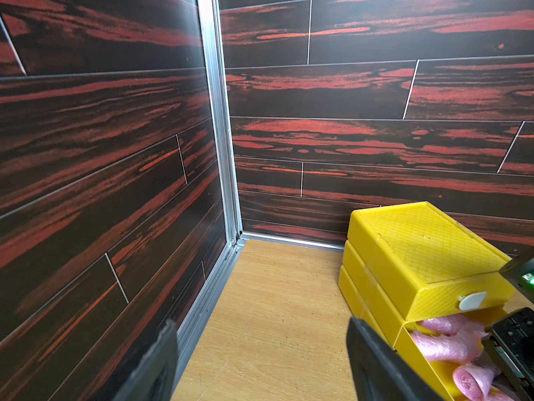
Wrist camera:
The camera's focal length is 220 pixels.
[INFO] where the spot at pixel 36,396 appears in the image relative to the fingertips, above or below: below
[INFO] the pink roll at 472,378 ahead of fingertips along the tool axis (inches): 4.0
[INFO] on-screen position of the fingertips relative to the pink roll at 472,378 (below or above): above
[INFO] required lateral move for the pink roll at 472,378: right
